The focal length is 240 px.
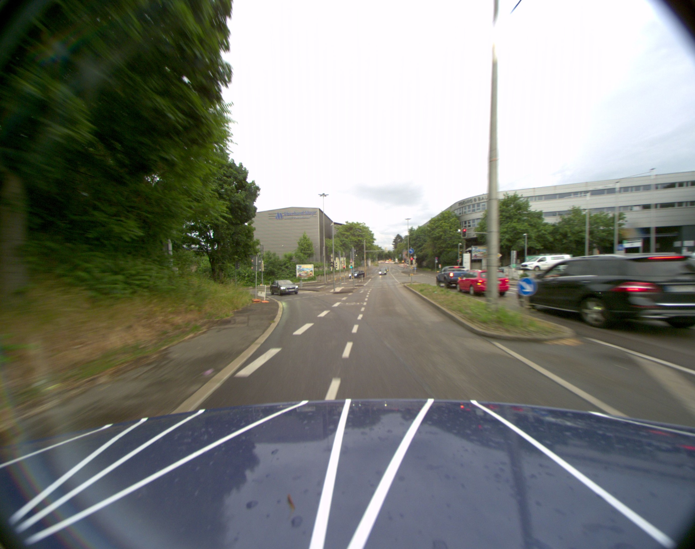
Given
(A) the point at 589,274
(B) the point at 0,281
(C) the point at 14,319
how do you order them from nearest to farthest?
(C) the point at 14,319 < (B) the point at 0,281 < (A) the point at 589,274

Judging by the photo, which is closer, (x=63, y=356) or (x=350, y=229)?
(x=63, y=356)

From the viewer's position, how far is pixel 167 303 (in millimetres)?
7346

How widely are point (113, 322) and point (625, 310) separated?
10767 millimetres

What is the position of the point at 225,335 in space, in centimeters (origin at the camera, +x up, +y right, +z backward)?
(-169, -357, -710)

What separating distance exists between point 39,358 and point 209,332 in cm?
394

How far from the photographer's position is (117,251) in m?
8.29

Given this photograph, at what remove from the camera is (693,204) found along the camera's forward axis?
143 ft

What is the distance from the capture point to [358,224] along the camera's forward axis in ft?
222

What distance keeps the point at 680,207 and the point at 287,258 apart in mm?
74275

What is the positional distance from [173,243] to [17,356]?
24.4 ft

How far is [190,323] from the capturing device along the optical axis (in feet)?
26.5

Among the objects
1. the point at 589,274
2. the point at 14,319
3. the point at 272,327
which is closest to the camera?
the point at 14,319

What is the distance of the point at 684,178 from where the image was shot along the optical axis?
4386 centimetres

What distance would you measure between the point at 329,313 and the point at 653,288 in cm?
931

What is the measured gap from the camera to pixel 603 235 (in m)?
42.1

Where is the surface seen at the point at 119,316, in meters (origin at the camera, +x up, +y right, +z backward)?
(-0.82, -4.85, -5.15)

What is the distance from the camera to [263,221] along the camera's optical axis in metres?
59.7

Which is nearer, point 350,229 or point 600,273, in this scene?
point 600,273

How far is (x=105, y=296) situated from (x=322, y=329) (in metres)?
5.35

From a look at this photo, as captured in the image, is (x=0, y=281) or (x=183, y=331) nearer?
(x=0, y=281)

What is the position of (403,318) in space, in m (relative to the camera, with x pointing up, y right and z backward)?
(-1.43, 1.87, -8.39)

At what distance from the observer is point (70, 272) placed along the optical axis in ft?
18.3
